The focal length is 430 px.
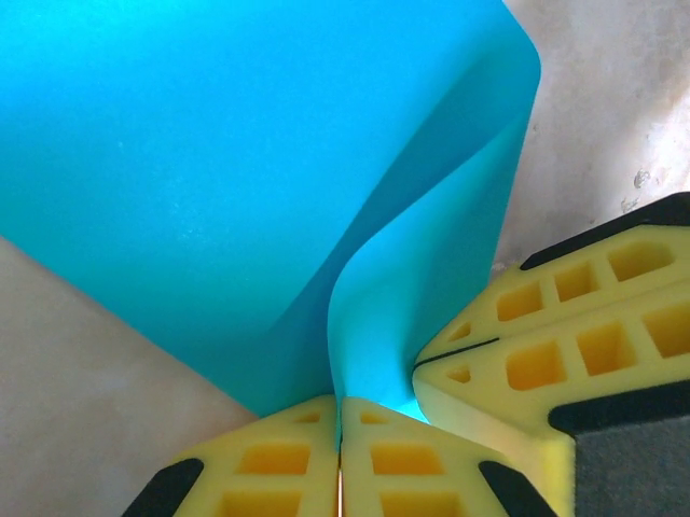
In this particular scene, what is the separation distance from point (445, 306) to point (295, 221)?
0.147 ft

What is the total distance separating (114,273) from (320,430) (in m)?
0.04

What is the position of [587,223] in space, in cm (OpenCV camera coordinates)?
(8.0, -1.2, 13.4)

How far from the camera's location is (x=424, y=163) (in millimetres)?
88

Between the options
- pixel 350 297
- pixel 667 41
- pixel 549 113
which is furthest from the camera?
pixel 667 41

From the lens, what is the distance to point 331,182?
0.08m

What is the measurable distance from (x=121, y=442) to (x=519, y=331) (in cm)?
7.7

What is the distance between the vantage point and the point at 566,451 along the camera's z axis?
63 mm

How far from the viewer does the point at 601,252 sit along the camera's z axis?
88mm

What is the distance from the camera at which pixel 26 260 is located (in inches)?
2.23

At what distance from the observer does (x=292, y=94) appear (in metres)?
0.07

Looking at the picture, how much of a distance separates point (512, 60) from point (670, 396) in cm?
7.4

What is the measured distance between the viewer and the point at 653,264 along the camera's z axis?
0.274 ft

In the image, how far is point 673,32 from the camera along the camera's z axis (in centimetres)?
13.4

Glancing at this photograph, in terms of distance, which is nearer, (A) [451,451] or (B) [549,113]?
(A) [451,451]

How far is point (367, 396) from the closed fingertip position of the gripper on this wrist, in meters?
0.007

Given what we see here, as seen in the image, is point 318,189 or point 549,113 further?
point 549,113

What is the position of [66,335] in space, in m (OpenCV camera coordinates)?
(-0.040, 0.011, 0.062)

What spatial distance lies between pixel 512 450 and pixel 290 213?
0.184 ft

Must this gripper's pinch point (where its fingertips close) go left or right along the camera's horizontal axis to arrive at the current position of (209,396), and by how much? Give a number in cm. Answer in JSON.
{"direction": "left", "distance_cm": 2.4}

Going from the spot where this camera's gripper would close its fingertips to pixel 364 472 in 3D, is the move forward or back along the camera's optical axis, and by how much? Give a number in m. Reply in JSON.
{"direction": "back", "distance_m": 0.033}

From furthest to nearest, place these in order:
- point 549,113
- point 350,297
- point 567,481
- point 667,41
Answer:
point 667,41, point 549,113, point 350,297, point 567,481

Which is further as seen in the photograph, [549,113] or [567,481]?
[549,113]

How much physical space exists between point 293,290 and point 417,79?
0.156 ft

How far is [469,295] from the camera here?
0.10 metres

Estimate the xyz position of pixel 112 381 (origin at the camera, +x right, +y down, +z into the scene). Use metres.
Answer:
(-0.036, 0.019, 0.067)

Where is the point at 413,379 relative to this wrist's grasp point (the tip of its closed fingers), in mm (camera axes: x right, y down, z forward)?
(16, -7, 3)
